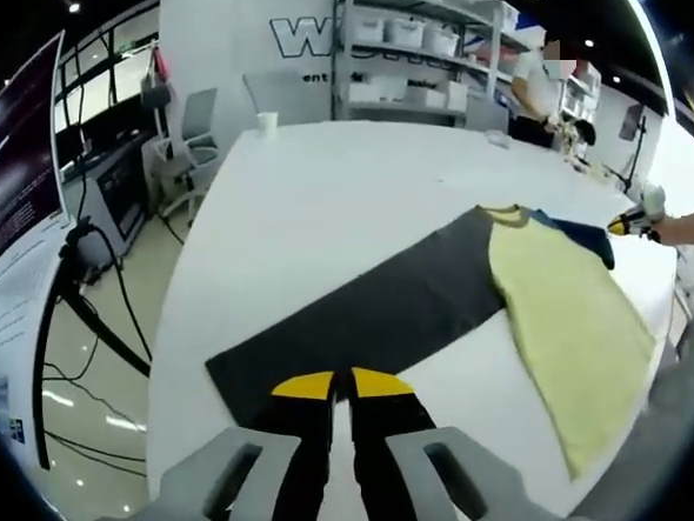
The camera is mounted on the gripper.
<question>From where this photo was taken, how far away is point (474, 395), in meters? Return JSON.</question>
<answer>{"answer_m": 0.180}</answer>
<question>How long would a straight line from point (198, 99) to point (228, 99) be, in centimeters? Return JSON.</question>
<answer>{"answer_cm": 44.2}</answer>
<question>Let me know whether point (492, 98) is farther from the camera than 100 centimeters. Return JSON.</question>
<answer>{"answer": true}</answer>
